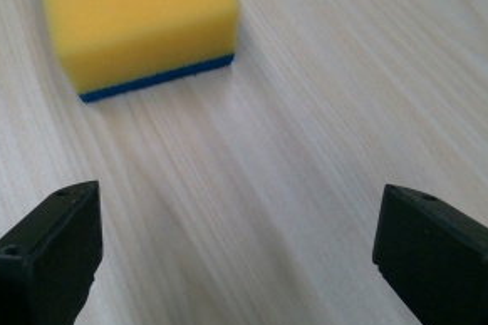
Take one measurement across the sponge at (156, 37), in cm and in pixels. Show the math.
Real size ≈ 6.9 cm
Opposite edges: (51, 37), (235, 37)
Size in pixels = 235 - 51 = 184 px
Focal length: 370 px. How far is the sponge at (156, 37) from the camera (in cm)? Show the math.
Distance from the camera = focal length · real size / size in pixels = 370 · 6.9 / 184 = 13.9 cm
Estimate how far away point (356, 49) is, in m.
0.168
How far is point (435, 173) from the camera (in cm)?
15.0
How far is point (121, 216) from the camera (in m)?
0.143
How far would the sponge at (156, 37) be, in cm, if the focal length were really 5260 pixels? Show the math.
Distance from the camera = focal length · real size / size in pixels = 5260 · 6.9 / 184 = 197.2 cm
